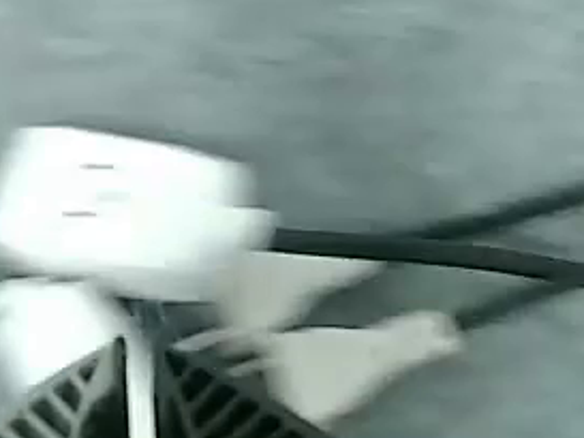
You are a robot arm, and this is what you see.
Give me the range from the camera to the point at (437, 398).
1: 11.1 cm
2: 22.9 cm
3: 5.4 cm
2: 22.9 cm
Give me the range from the camera to the white block at (116, 212).
1: 6.6 cm
2: 20.1 cm
3: 11.5 cm
2: 20.1 cm
Give me the range from the camera to the point at (563, 176).
1: 16.3 cm
2: 25.1 cm
2: 25.1 cm
Give me the range from the camera to the point at (97, 20).
1: 13.4 cm
2: 23.9 cm
2: 23.9 cm
Give me the range from the camera to the point at (315, 112).
1: 14.4 cm
2: 24.3 cm
2: 24.3 cm
